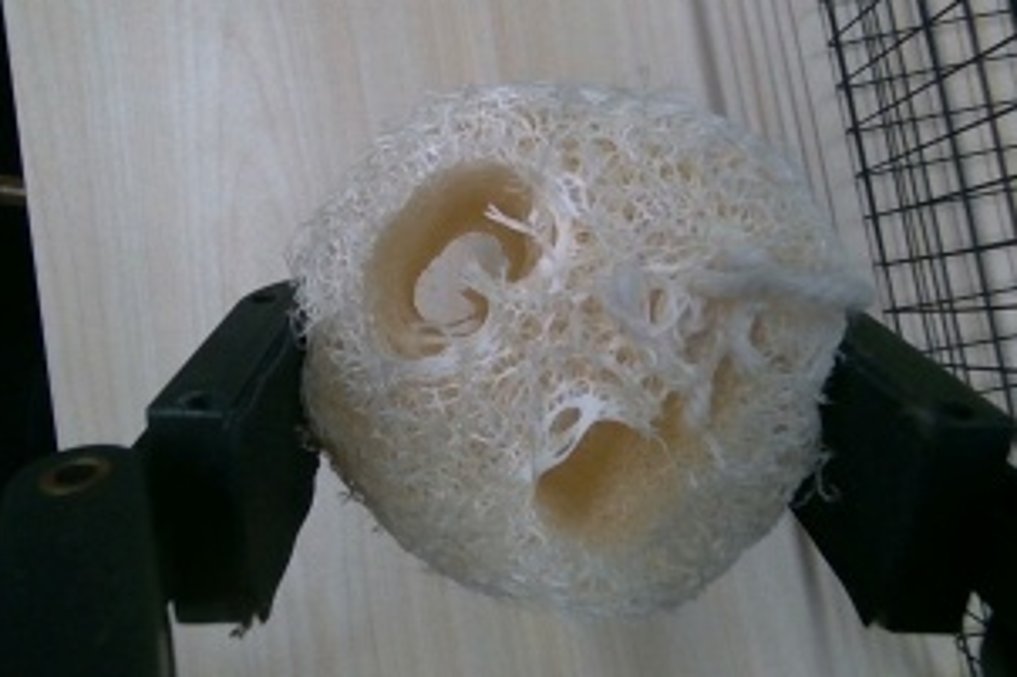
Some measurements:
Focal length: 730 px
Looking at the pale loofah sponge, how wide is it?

6.1 centimeters

